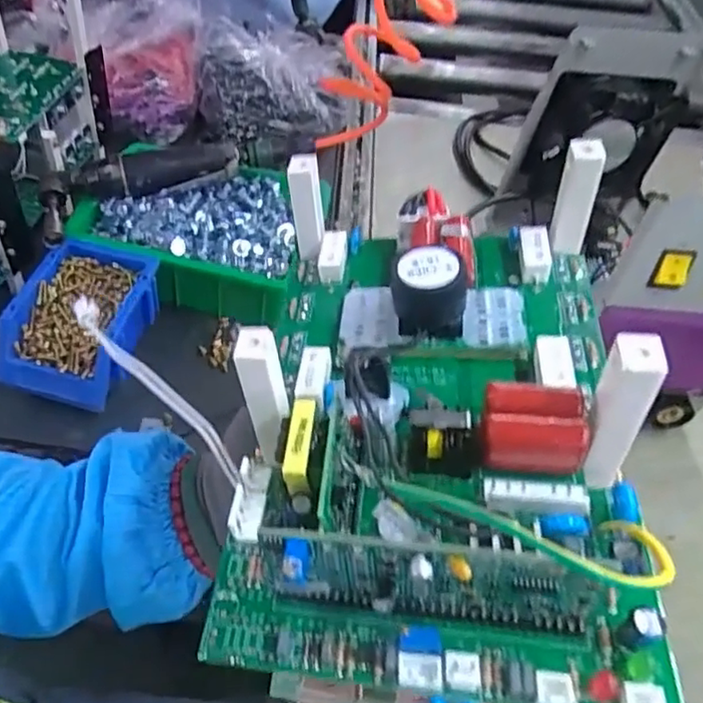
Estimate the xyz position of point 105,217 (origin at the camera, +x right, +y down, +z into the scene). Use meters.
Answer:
(-0.259, -0.140, 0.620)

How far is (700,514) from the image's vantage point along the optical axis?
0.59 meters

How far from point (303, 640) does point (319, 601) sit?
0.01m

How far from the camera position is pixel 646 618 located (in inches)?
6.15

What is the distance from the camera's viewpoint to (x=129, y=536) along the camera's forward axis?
316 mm

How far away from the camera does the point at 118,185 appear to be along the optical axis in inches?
24.78

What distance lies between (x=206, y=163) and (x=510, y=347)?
0.50 meters

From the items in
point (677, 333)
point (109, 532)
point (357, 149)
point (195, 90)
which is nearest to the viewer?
point (109, 532)

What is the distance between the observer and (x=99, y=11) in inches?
34.44

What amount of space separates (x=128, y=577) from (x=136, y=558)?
11 millimetres

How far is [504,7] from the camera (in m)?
1.29

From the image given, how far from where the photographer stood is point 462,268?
21.9 cm

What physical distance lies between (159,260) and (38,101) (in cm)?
22.2

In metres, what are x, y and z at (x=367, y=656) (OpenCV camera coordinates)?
(0.003, 0.078, 0.162)

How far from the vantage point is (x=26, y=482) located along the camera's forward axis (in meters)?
0.34

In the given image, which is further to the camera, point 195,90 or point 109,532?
point 195,90

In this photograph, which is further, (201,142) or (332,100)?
(332,100)

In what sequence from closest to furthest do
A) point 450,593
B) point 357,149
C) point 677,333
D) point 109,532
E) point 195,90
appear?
1. point 450,593
2. point 109,532
3. point 677,333
4. point 195,90
5. point 357,149

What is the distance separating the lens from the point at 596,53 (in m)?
0.66

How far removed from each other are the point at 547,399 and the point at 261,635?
106mm

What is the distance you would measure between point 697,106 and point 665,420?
0.76 m

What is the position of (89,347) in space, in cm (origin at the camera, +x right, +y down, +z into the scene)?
(-23.5, -0.4, 52.5)
